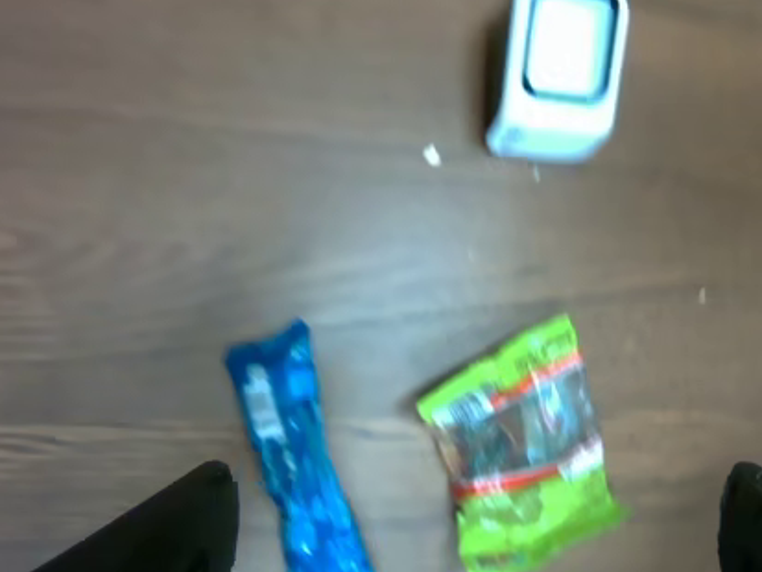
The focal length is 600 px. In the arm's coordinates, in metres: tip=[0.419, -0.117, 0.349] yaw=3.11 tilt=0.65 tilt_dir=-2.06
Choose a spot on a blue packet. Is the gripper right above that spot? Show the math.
Blue packet: pixel (270, 364)
Where the gripper would land: (313, 387)
Error right in the image ~ -0.029 m
Error up in the image ~ 0.015 m
Image right, in the arm's axes = (cos(yaw), sin(yaw)) = (cos(3.11), sin(3.11)) = (-1.000, 0.032)
Image up, in the arm's axes = (-sin(yaw), cos(yaw)) = (-0.032, -1.000)
Move = error right * image right + error up * image up = -0.029 * (-1.000, 0.032) + 0.015 * (-0.032, -1.000) = (0.029, -0.016) m
Goal = tip + move = (0.419, -0.117) + (0.029, -0.016) = (0.448, -0.133) m
Length of the move = sqrt(0.029**2 + (-0.016)**2) = 0.033 m
Lined up (within 0.02 m)? 0.033 >= 0.02, so no
